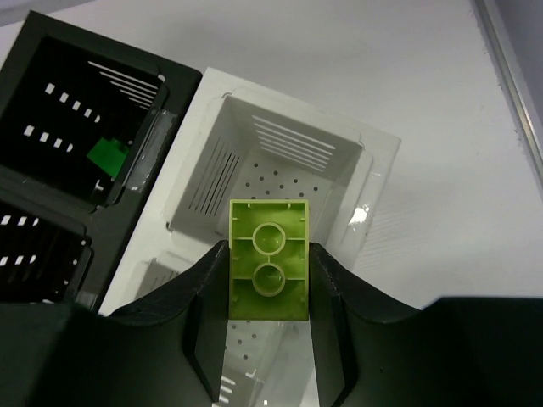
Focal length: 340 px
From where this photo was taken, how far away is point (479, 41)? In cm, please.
roughly 30.0cm
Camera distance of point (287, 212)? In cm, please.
roughly 13.8cm
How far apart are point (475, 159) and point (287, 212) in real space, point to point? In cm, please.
roughly 23.1cm
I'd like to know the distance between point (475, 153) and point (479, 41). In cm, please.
roughly 10.6cm
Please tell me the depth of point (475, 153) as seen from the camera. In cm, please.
roughly 28.7cm
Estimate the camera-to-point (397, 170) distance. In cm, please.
roughly 29.0cm
